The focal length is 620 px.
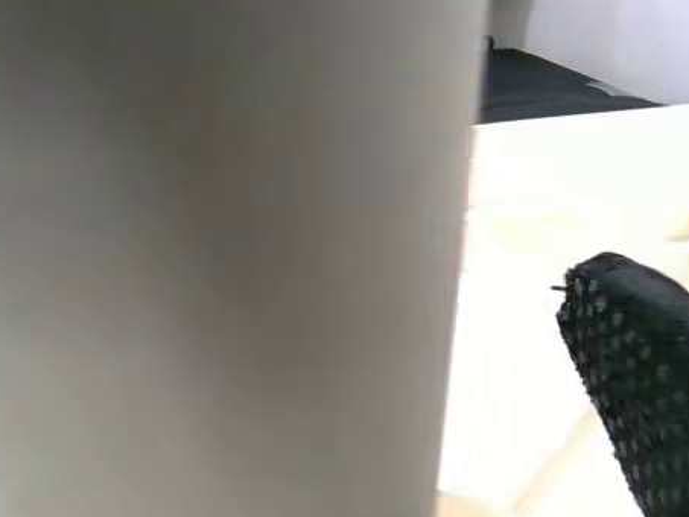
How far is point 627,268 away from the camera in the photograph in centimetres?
9.0

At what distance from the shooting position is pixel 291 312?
3.12 inches

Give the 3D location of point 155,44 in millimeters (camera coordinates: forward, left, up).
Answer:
(69, 21, 24)

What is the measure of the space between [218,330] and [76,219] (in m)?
0.022

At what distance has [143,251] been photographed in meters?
0.074

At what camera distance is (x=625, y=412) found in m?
0.079

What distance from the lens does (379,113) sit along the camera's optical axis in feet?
0.252

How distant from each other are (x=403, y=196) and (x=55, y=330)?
0.048m

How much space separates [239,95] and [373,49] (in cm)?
1.7

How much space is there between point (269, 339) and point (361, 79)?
35 millimetres

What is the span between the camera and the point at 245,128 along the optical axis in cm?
7.3

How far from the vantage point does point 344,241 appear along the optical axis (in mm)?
79

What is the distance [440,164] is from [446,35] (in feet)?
0.054

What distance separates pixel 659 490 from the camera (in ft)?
0.240

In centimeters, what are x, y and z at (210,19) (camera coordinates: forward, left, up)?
(6.9, 1.5, 2.7)

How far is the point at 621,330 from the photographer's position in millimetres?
83

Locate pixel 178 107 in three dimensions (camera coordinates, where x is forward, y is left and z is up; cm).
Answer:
(7.1, 1.9, 1.8)
